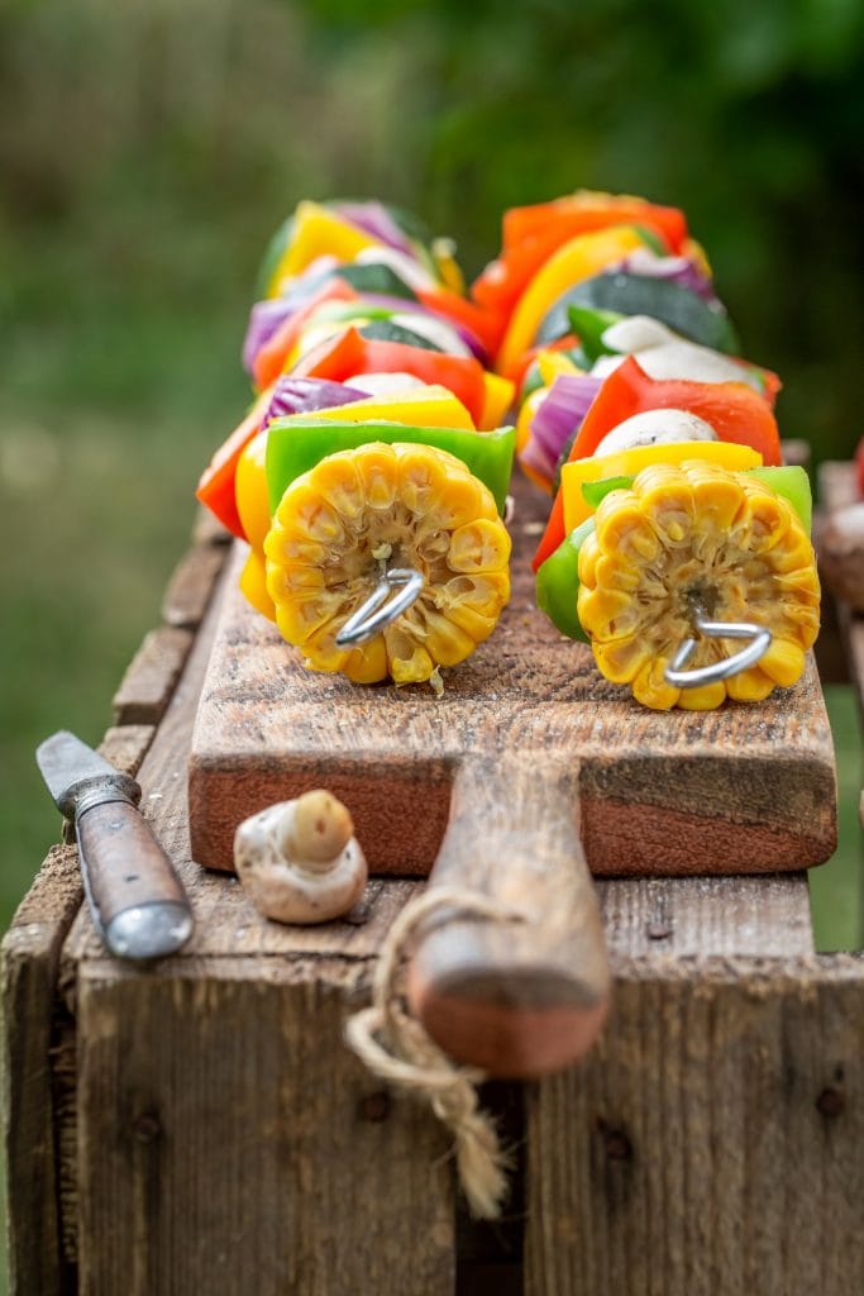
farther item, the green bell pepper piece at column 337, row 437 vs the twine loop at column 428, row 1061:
the green bell pepper piece
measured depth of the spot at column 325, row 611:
55 cm
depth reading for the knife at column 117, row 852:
52 cm
